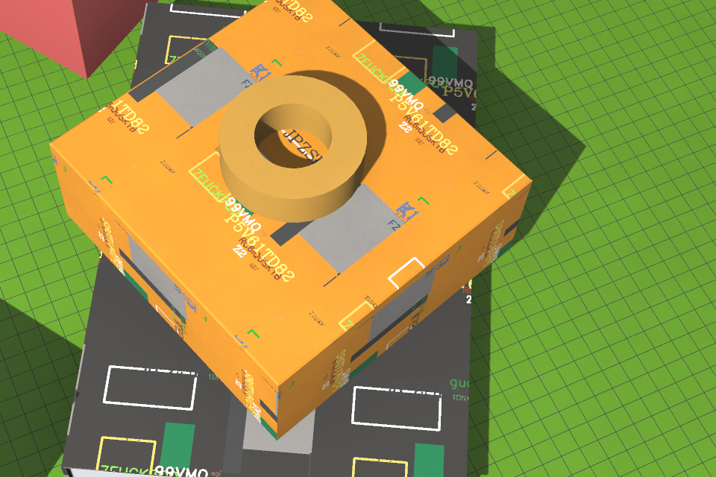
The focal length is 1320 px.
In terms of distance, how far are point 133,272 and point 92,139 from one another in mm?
62

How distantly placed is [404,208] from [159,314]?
12.2 centimetres

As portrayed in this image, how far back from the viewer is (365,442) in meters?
0.563

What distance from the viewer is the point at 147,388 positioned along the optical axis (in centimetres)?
56.9

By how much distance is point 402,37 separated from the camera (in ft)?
2.199

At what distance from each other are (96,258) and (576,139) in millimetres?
251

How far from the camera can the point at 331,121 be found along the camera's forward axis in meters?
0.546

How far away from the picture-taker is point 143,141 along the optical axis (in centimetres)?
55.8

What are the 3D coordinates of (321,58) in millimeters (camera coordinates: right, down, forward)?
(-16, -80, 585)

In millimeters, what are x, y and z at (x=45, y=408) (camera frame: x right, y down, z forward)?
(-140, 76, 591)

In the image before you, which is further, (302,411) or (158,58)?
(158,58)

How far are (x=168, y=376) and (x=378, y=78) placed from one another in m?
0.160

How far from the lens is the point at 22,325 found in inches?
24.02

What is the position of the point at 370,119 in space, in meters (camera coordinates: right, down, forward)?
(0.005, -0.051, 0.571)

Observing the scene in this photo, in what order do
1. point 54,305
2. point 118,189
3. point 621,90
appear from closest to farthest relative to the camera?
point 118,189
point 54,305
point 621,90

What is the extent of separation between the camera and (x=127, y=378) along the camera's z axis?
22.46 inches

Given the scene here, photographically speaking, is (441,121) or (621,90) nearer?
(441,121)

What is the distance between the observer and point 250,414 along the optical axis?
1.857 feet

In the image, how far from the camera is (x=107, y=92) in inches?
26.63

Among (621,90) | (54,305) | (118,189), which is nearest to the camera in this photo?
(118,189)

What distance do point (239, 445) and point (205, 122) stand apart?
138 millimetres

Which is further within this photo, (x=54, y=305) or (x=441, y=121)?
(x=54, y=305)

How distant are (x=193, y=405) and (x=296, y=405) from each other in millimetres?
50
